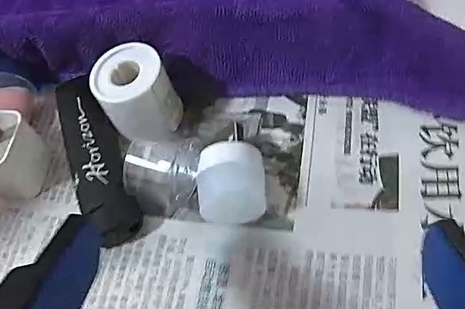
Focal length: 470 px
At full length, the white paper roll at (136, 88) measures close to 4 cm.
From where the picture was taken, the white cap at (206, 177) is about 15 cm away.
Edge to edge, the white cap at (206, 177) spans 2 cm.
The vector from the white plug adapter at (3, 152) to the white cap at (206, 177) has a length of 8 cm.
